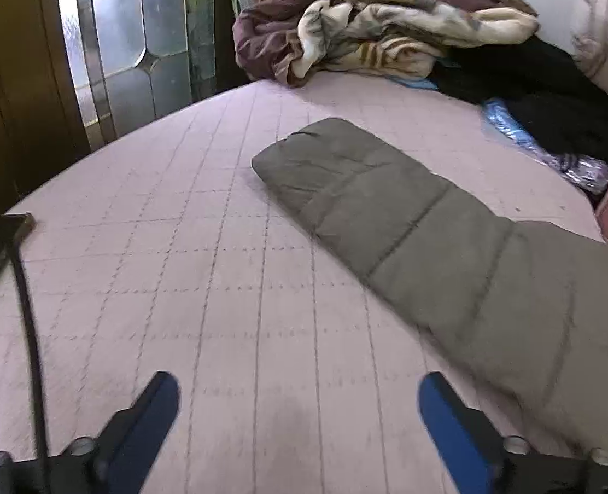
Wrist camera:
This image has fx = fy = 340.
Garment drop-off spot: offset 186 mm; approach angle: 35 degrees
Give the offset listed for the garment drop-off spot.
The offset for the garment drop-off spot is 186 mm.
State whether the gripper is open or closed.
The gripper is open, with its two fingers wide apart.
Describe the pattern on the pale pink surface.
It has a grid of stitched lines forming squares.
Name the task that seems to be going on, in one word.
Folding
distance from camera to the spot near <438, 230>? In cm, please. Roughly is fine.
25 cm
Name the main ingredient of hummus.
Chickpeas
